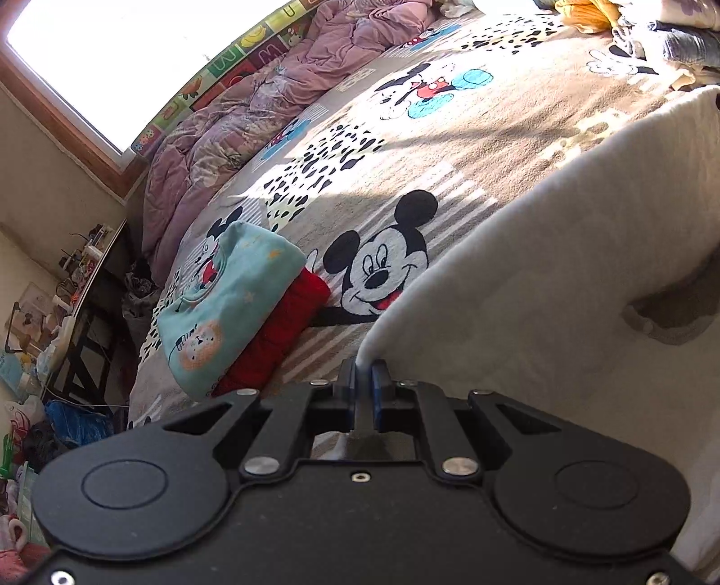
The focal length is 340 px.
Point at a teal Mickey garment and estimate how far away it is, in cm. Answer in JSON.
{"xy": [226, 303], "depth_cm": 34.9}
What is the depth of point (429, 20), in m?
0.96
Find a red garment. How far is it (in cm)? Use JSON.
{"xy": [308, 293], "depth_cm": 38.6}
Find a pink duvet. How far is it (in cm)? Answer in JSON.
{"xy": [348, 33], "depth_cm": 109.0}
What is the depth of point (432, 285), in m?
0.14
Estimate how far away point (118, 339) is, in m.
1.67
